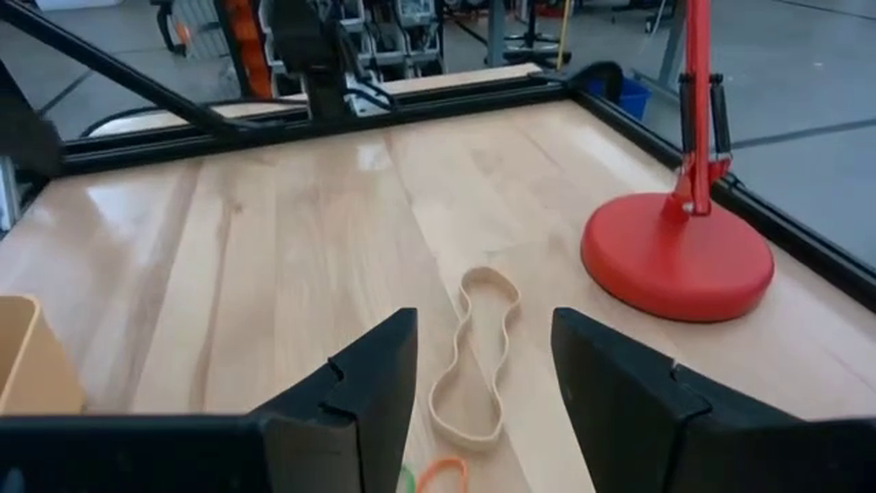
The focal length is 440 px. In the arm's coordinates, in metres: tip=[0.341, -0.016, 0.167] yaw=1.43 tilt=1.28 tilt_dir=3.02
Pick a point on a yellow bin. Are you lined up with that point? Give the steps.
Yellow bin: at (41, 389)
Spot straight below the gripper: below the image
Error right in the image ≈ -0.238 m
Error up in the image ≈ 0.067 m
Image right, in the arm's axes = (cos(yaw), sin(yaw)) = (cos(1.43), sin(1.43)) = (0.140, 0.990)
Image up, in the arm's axes = (-sin(yaw), cos(yaw)) = (-0.990, 0.140)
Move = error right × image right + error up × image up = -0.238 × (0.140, 0.990) + 0.067 × (-0.990, 0.140) = (-0.100, -0.226) m
New position = tip + move = (0.341, -0.016) + (-0.100, -0.226) = (0.241, -0.242) m
Length of the move = √((-0.100)² + (-0.226)²) = 0.247 m
Lined up (within 0.02 m)? 0.247 ≥ 0.02, so no
